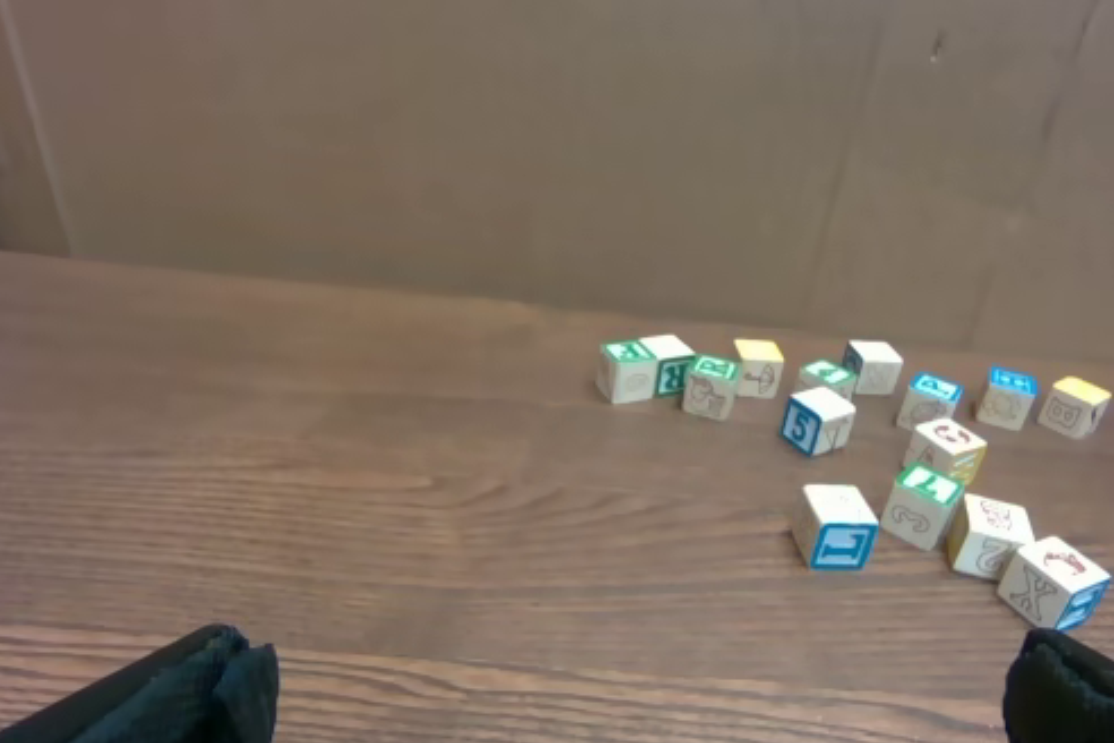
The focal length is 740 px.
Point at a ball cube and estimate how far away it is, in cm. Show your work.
Location: (1056, 581)
Edge pixels: (1012, 557), (1091, 613)
Size in the image = √((1091 − 1012)² + (613 − 557)²) = 97 px
Physical size ≈ 4.3 cm
Distance from the camera = focal length × physical size / size in the image = 740 × 4.3 / 97 = 32.8 cm
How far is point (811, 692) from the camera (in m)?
0.302
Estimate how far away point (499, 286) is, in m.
0.639
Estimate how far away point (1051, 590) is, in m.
0.336
